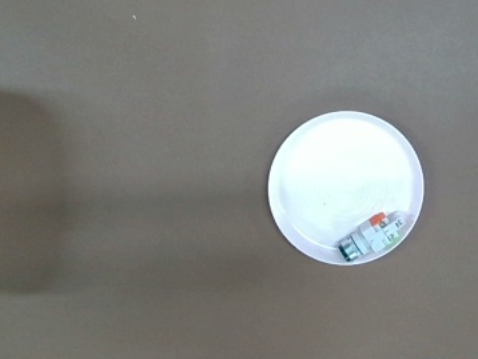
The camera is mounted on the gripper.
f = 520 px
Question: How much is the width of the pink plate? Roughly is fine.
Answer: around 19 centimeters

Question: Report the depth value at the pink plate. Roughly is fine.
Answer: around 62 centimeters

